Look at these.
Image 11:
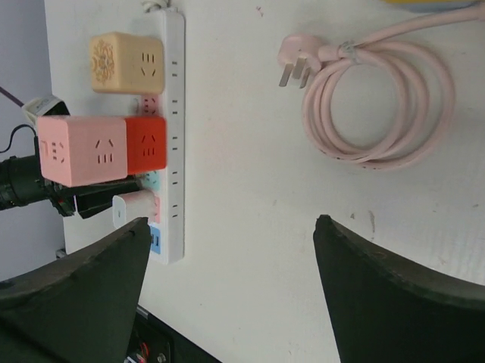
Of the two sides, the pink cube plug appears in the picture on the left.
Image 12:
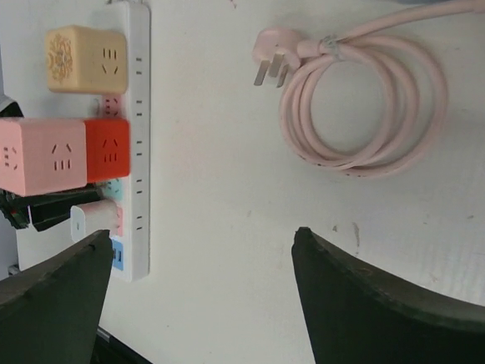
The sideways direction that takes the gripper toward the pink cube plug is left.
